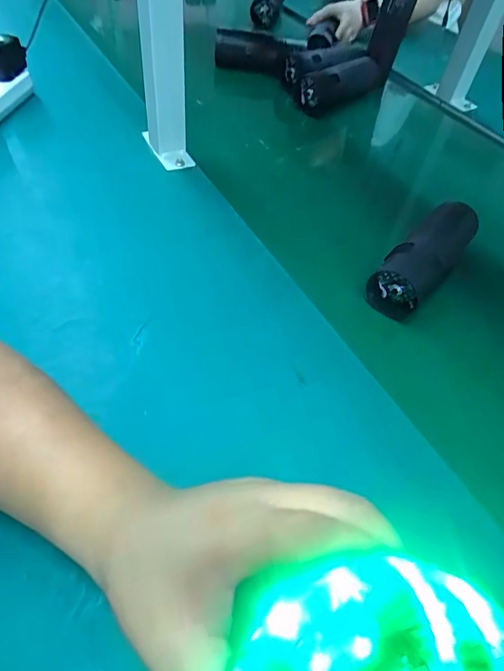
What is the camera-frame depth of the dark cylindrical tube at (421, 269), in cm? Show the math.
Edge pixels: (374, 309), (474, 210)
Real size parallel to the image plane ≈ 14.9 cm
Size in the image = sqrt((474 - 374)^2 + (309 - 210)^2) = 141 px
Focal length ≈ 430 px
Depth = focal length * real size / size in the image = 430 * 14.9 / 141 = 45.4 cm
